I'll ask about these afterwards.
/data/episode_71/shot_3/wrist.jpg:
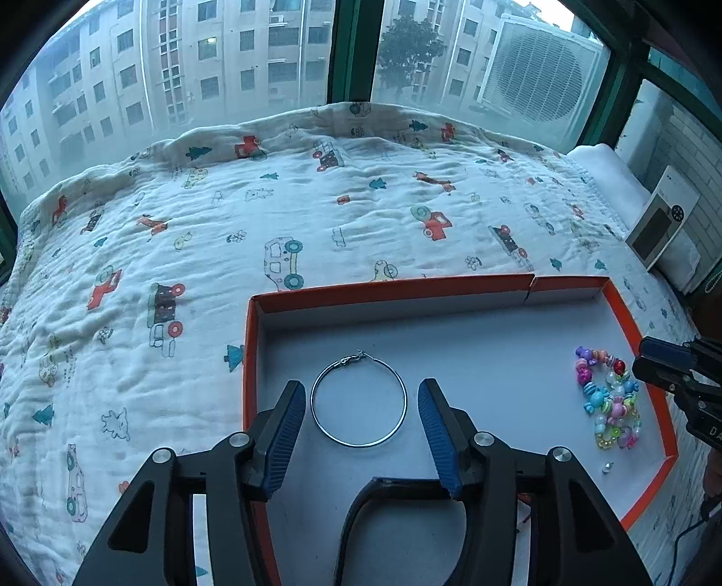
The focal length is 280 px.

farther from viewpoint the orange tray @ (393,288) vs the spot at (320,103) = spot at (320,103)
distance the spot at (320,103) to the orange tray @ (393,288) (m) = 0.30
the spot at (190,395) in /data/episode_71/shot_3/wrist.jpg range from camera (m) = 0.13
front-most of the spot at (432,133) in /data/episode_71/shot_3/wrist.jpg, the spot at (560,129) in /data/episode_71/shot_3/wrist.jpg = spot at (432,133) in /data/episode_71/shot_3/wrist.jpg
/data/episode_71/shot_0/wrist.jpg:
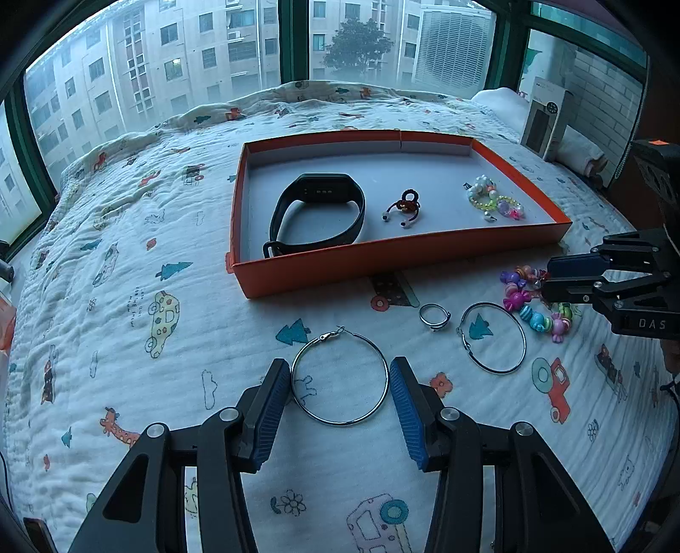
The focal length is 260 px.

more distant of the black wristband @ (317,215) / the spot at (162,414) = black wristband @ (317,215)
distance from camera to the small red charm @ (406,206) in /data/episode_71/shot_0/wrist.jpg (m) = 0.20
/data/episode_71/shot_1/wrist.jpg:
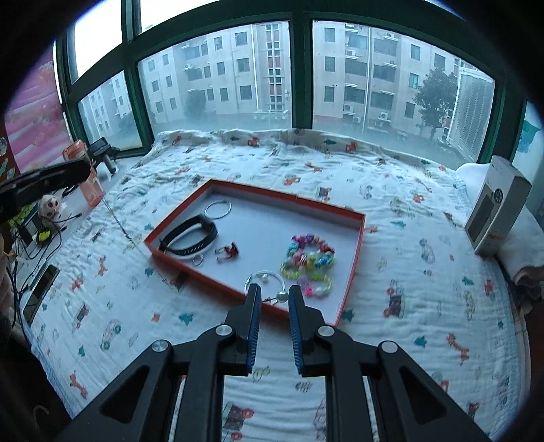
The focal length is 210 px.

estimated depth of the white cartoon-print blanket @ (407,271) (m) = 0.26
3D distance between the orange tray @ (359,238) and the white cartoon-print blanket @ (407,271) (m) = 0.09
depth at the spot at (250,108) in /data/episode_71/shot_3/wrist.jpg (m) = 0.26
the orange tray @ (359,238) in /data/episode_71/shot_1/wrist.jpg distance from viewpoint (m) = 0.28
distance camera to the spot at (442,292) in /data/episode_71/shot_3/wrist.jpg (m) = 0.16
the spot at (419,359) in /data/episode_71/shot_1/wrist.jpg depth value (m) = 0.17
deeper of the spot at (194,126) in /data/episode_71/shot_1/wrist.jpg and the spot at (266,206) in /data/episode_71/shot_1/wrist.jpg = spot at (194,126) in /data/episode_71/shot_1/wrist.jpg
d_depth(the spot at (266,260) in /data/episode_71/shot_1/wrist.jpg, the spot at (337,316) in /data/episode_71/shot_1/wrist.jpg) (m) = 0.08
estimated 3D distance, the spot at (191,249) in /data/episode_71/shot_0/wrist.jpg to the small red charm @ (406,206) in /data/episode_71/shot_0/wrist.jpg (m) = 0.18
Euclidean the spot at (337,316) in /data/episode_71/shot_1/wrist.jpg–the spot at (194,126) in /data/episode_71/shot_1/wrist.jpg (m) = 0.71
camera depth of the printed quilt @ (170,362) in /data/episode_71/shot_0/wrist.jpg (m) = 0.13
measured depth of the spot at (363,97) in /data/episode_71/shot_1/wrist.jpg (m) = 0.43
